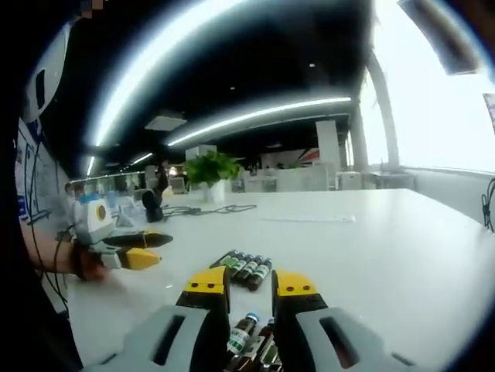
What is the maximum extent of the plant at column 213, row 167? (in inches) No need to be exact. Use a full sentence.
Physically, the plant at column 213, row 167 is about 12 in in length.

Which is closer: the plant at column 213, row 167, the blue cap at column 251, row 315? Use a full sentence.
Of the plant at column 213, row 167 and the blue cap at column 251, row 315, the lower depth value goes to the blue cap.

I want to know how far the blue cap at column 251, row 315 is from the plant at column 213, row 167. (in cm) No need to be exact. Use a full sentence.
Measured in 3D, the distance from the blue cap at column 251, row 315 to the plant at column 213, row 167 is 85 cm.

